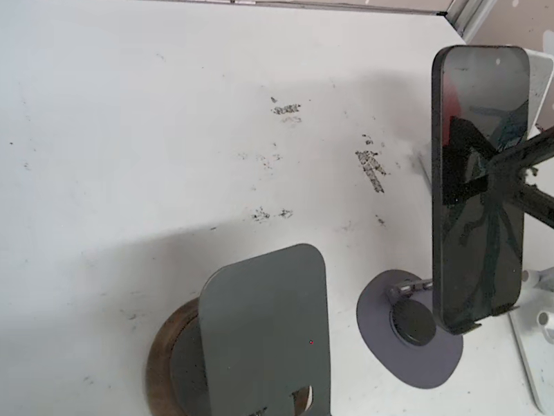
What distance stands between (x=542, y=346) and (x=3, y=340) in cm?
36.7

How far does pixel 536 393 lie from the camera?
0.323 meters

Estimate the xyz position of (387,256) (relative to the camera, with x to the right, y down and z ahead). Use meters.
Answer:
(0.088, 0.036, 0.361)

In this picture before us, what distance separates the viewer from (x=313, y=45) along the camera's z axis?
503 mm

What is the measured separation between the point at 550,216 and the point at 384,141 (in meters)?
0.278

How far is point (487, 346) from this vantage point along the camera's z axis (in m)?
0.340

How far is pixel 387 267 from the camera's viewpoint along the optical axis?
35.5 centimetres

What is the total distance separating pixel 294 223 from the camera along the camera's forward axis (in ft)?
1.152

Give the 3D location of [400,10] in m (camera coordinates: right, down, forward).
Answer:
(0.178, -0.262, 0.664)

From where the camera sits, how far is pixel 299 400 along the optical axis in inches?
9.69

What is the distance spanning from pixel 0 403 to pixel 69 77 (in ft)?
0.741

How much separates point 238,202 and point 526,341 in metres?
0.246

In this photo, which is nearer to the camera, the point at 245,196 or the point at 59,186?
the point at 59,186

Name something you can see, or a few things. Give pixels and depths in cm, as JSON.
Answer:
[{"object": "grey stand", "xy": [265, 351], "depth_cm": 21.5}]

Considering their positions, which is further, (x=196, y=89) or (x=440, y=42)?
(x=440, y=42)

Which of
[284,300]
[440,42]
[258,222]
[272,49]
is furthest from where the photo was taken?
[440,42]

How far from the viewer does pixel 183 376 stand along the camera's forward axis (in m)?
0.253

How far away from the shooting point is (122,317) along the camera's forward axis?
0.273 m
